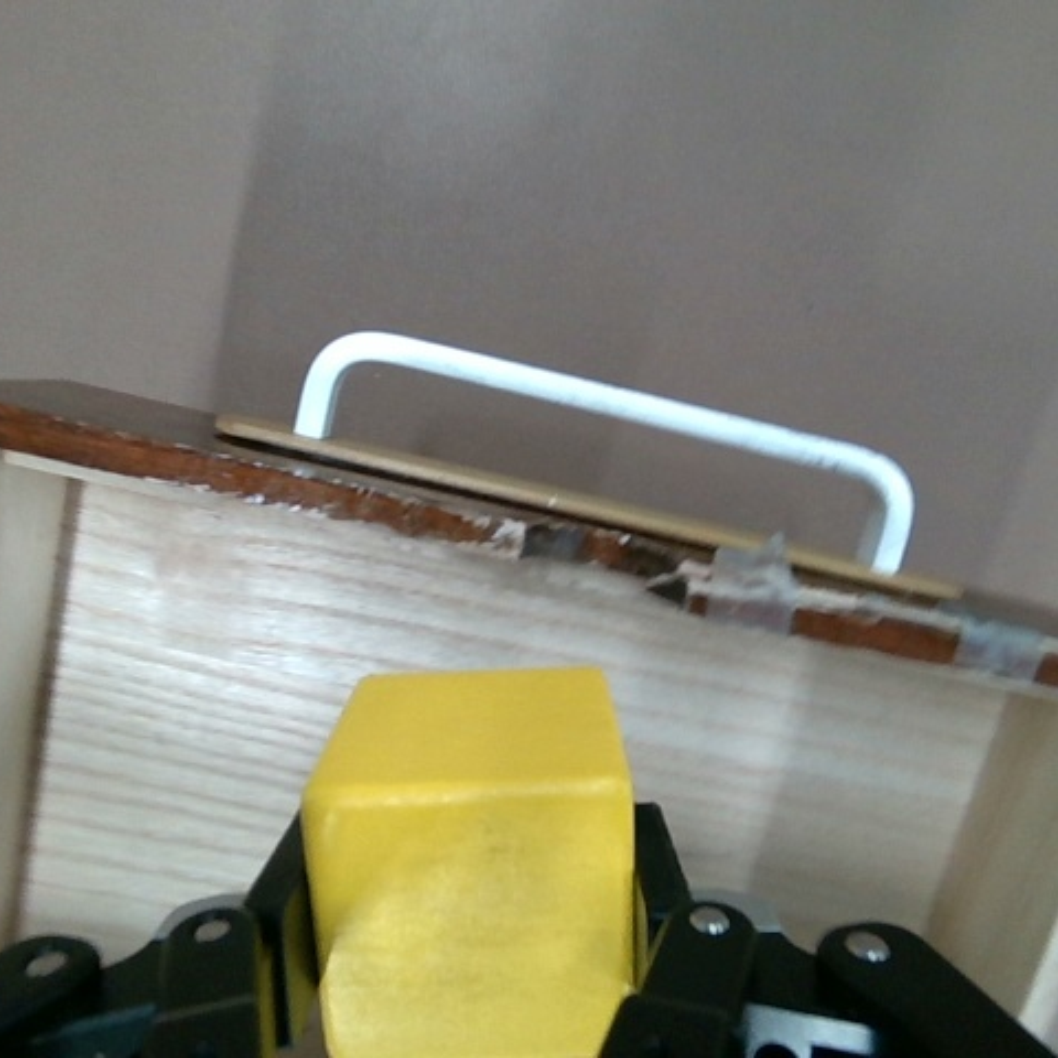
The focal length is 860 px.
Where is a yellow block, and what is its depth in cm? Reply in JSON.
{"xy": [466, 871], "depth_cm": 12.8}
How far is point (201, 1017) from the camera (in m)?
0.090
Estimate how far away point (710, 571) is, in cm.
20.2
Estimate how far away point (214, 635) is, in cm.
26.1
